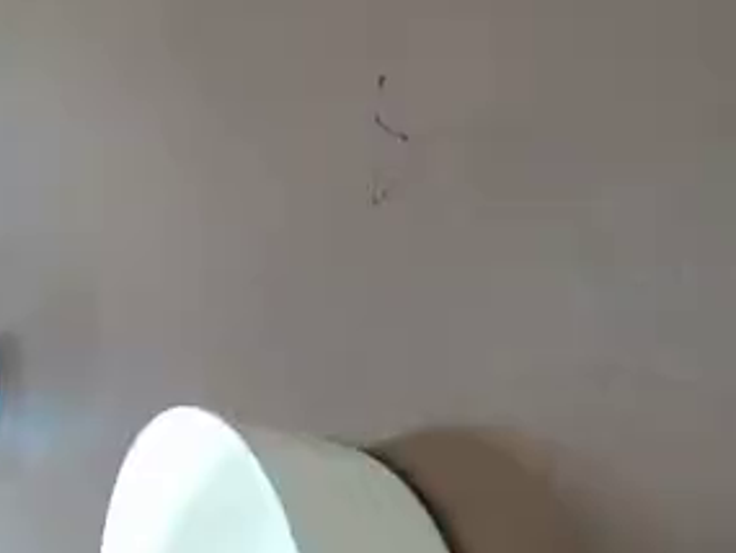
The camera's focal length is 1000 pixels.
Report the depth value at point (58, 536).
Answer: 44 cm
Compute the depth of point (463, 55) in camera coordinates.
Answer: 22 cm
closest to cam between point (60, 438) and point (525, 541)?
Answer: point (525, 541)
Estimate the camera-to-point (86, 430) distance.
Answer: 42 cm
